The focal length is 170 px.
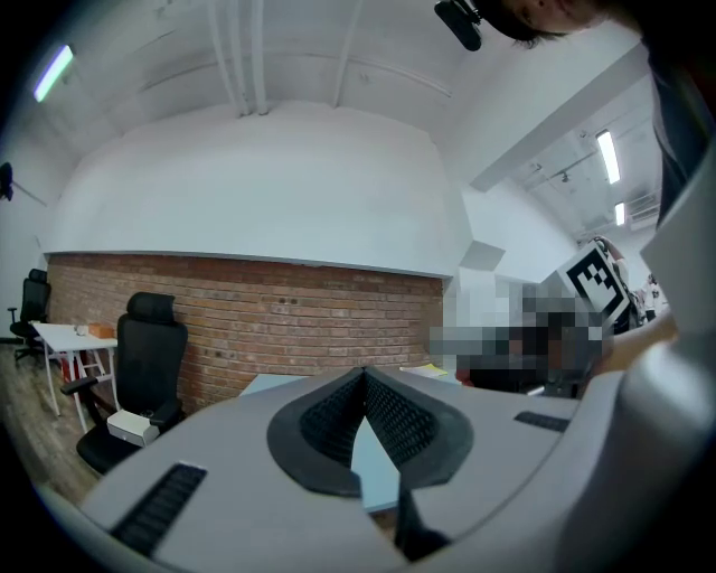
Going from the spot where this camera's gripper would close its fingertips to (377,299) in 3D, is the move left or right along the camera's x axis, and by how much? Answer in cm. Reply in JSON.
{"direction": "right", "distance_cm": 10.6}

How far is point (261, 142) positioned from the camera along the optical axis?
3.127 ft

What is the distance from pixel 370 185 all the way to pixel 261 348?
129.1 centimetres

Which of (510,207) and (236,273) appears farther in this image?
(510,207)

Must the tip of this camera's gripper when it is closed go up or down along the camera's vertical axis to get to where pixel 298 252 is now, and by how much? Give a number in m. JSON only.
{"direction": "up", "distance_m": 0.236}

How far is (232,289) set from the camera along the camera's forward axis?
892mm

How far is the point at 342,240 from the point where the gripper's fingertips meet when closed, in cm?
93.1

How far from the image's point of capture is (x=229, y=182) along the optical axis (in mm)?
851

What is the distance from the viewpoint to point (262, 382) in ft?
2.42

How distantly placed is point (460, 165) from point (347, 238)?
48.59 inches

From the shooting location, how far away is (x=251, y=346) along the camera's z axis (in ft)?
2.84

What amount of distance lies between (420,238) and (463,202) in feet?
1.43

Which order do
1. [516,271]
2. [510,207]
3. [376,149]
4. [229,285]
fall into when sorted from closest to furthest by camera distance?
[229,285]
[376,149]
[516,271]
[510,207]

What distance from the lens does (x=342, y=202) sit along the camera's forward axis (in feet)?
3.35

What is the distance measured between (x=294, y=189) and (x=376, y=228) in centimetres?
58.4

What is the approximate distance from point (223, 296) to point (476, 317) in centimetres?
169.1

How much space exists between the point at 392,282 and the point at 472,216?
0.75 metres

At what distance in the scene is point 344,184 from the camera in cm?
105.0

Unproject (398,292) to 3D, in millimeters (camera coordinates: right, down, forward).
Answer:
(270, 53, 1172)

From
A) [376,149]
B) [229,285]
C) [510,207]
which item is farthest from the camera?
[510,207]

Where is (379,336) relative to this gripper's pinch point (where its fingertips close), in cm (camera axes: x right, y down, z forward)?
(11.9, 28.3, 97.0)

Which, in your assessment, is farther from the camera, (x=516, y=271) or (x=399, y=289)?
(x=516, y=271)

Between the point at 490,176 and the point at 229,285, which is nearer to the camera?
the point at 229,285

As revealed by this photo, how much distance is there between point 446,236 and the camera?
3.914 ft

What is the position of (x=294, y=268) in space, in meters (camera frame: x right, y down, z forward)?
(-0.411, -0.107, 1.016)

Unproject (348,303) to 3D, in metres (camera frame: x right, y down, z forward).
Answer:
(-0.077, 0.119, 1.067)

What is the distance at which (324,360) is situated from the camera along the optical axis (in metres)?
0.96
